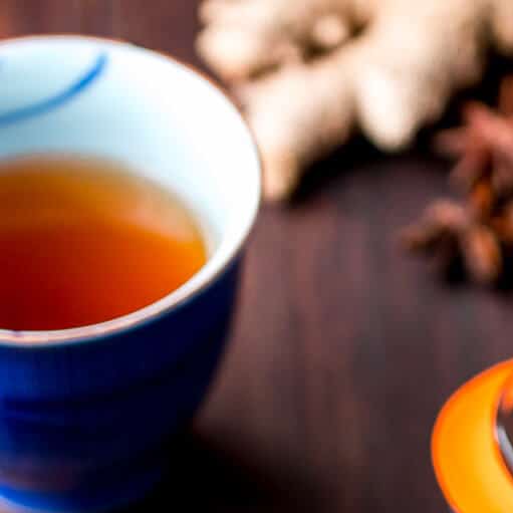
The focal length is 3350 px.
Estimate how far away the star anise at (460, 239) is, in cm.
75.8
